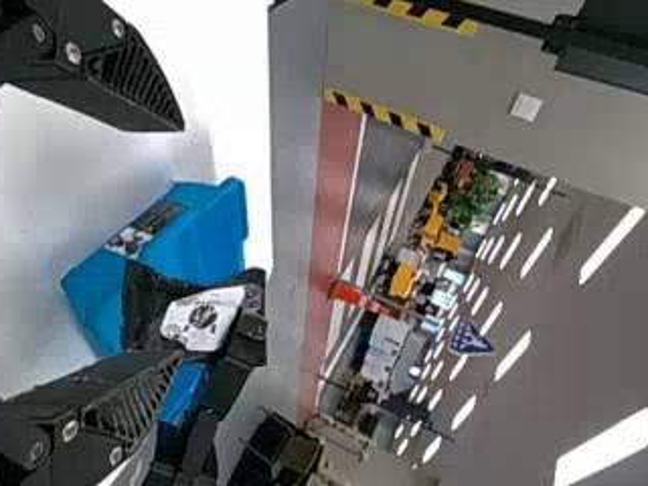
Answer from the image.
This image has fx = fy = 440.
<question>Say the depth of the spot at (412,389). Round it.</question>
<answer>The spot at (412,389) sits about 958 cm away.</answer>
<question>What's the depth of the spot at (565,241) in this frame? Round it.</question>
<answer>About 590 cm.</answer>
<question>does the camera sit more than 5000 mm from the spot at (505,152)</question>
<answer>no</answer>
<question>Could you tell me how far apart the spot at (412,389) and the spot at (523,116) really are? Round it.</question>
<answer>About 835 cm apart.</answer>
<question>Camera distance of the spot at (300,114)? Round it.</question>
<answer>About 263 cm.</answer>
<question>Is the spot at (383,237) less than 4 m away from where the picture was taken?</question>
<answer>no</answer>
